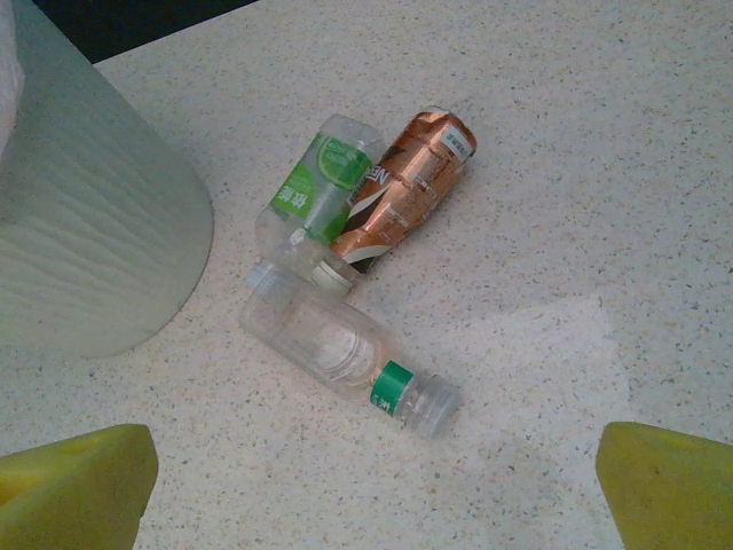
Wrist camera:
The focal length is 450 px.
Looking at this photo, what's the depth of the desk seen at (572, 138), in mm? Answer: Roughly 368 millimeters
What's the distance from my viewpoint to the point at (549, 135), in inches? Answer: Roughly 14.7 inches
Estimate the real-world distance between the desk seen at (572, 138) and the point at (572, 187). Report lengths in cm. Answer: Roughly 4.7 centimeters
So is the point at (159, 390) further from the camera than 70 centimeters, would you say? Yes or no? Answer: No
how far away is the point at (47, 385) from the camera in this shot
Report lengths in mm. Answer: Roughly 424 millimeters
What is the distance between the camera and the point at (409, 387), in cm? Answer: Roughly 28.7 centimeters
